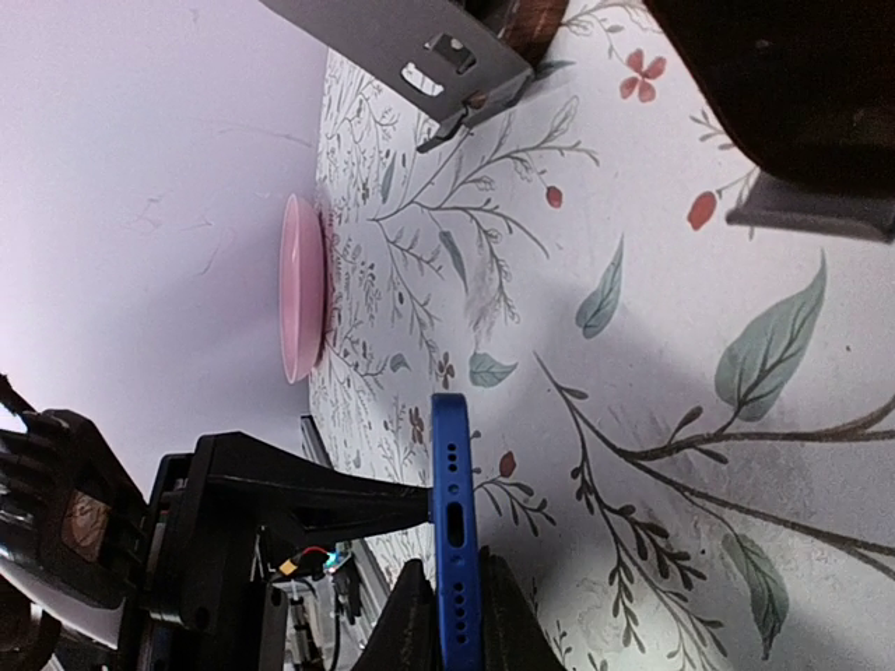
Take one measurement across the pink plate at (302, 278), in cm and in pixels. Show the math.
Physical span ~ 17.2 cm
Edge pixels: (302, 200), (302, 378)
Apparent span = 378 - 200 = 178 px
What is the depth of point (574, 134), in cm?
11.5
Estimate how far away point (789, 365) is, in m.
0.07
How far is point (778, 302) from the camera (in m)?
0.07
